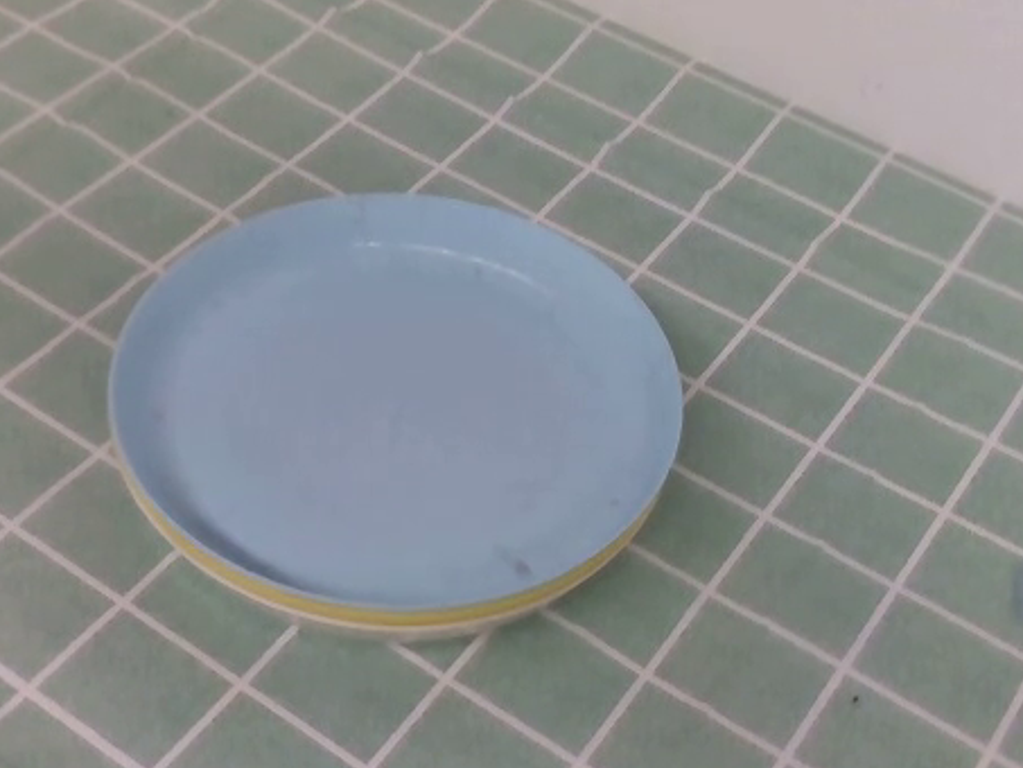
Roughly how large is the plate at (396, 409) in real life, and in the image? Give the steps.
Actual span: about 18.8 cm
Edges: (110, 372), (674, 453)
Span in the image = sqrt((674 - 110)^2 + (453 - 372)^2) = 570 px
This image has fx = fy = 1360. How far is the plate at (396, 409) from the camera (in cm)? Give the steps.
Depth = focal length * actual span / span in the image = 1360 * 18.8 / 570 = 44.9 cm
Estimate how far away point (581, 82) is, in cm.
59.5
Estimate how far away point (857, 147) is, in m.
0.58
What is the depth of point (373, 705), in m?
0.41
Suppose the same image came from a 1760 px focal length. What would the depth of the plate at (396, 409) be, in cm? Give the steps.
Depth = focal length * actual span / span in the image = 1760 * 18.8 / 570 = 58.0 cm
